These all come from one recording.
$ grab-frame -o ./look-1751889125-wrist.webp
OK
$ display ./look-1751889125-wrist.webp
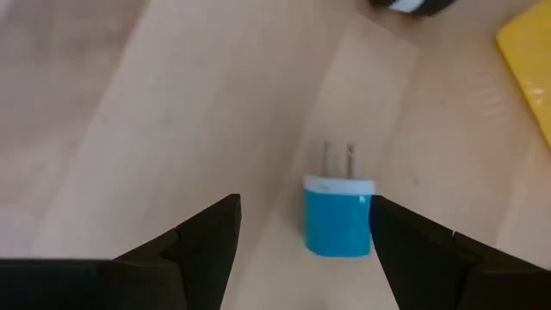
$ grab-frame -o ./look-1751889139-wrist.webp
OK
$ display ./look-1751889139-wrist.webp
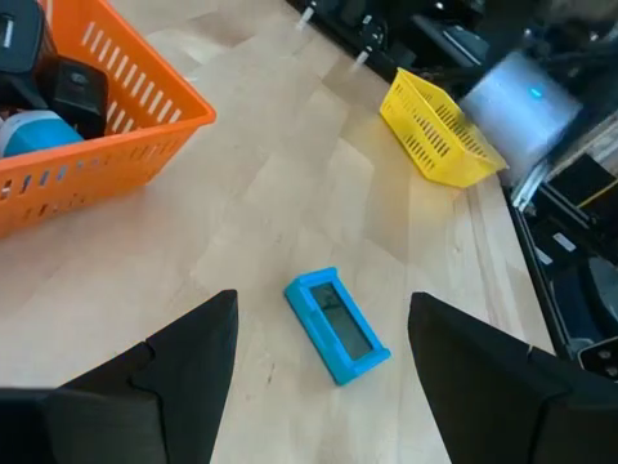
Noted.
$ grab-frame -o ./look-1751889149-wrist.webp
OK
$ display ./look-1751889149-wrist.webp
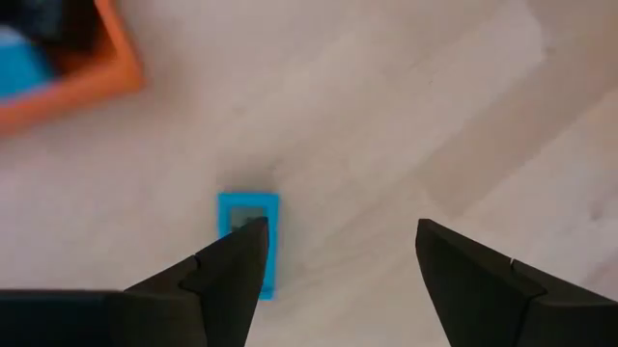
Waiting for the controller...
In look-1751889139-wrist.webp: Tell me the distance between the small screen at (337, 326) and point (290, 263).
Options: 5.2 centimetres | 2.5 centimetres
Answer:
5.2 centimetres
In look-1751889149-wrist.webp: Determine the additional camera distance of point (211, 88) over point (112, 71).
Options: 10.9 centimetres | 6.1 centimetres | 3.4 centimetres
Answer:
6.1 centimetres
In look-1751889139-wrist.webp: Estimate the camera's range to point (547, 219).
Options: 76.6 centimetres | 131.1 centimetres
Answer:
76.6 centimetres
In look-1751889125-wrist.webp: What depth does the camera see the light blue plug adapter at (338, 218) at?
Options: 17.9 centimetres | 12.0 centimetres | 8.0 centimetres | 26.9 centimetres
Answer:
12.0 centimetres
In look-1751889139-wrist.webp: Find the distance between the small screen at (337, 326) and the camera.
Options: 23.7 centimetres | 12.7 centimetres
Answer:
23.7 centimetres
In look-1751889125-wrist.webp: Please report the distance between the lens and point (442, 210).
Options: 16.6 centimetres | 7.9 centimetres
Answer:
16.6 centimetres
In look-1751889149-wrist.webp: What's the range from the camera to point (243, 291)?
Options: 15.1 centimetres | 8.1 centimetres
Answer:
8.1 centimetres
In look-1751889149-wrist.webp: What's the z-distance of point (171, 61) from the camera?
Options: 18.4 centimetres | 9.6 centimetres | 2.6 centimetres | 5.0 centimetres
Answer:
18.4 centimetres
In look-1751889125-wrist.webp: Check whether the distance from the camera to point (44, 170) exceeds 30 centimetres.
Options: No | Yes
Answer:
No
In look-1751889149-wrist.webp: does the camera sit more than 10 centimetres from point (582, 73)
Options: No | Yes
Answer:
Yes
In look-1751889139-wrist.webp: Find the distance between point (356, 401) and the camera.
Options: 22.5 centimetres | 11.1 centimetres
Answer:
22.5 centimetres
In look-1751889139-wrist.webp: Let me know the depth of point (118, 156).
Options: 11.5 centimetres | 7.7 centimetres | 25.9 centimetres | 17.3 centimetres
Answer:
17.3 centimetres
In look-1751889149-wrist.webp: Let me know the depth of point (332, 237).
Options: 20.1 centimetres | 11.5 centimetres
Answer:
20.1 centimetres
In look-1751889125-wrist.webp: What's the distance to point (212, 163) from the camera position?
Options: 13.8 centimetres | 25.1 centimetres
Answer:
13.8 centimetres
